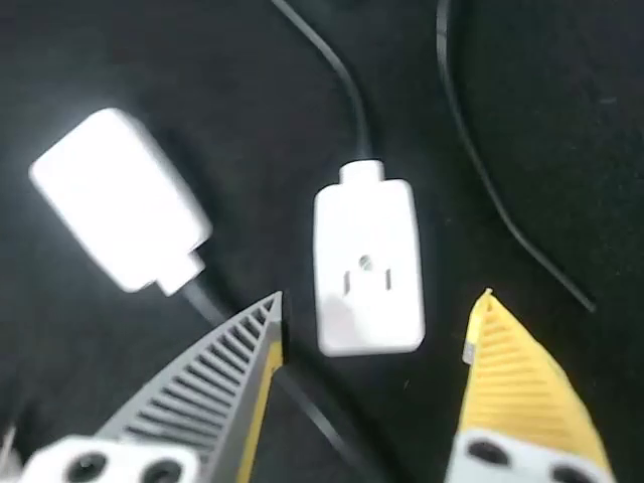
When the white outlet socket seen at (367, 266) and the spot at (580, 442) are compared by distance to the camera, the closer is the spot at (580, 442).
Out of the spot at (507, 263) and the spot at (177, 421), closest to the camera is the spot at (177, 421).
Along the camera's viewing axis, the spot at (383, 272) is 0.136 m out.
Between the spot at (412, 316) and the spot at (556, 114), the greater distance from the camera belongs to the spot at (556, 114).
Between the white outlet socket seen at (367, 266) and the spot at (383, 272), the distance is 0.005 m.
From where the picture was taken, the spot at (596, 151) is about 0.154 m away.
